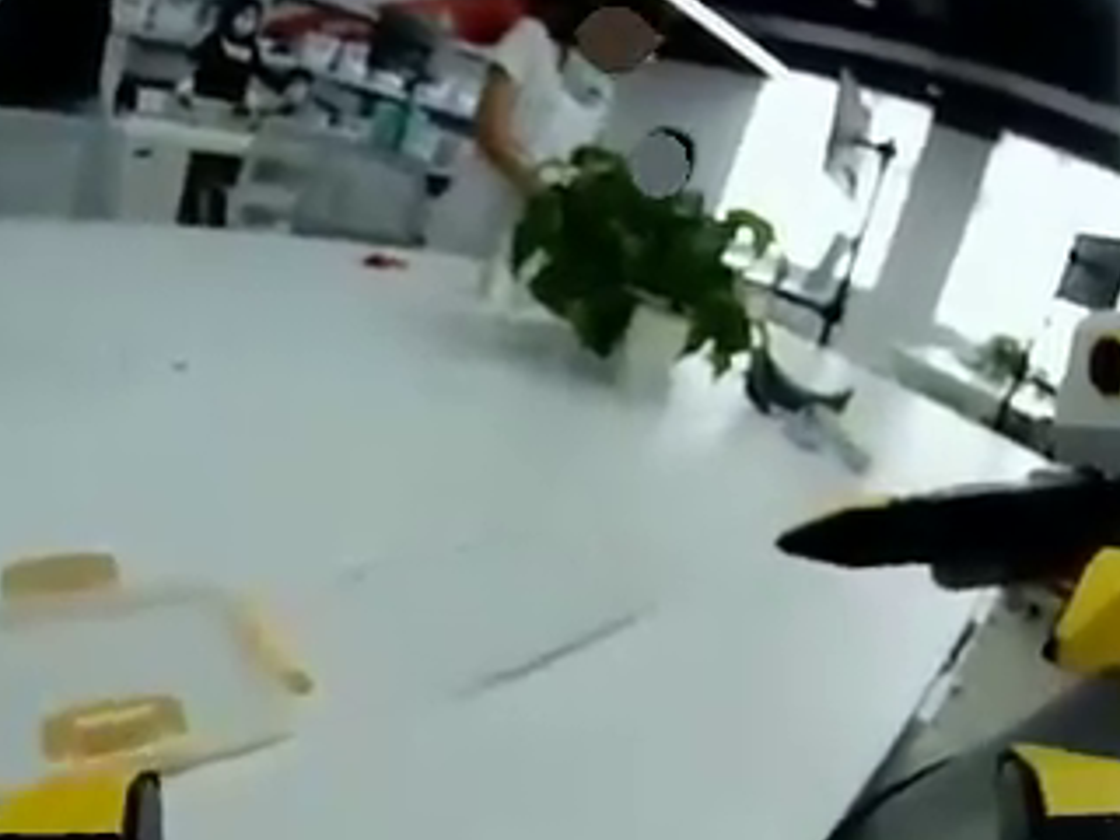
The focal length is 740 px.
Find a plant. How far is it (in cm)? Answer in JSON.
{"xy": [600, 250], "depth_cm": 90.2}
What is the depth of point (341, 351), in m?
0.754
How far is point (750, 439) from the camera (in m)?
0.945
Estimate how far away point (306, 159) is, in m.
2.761
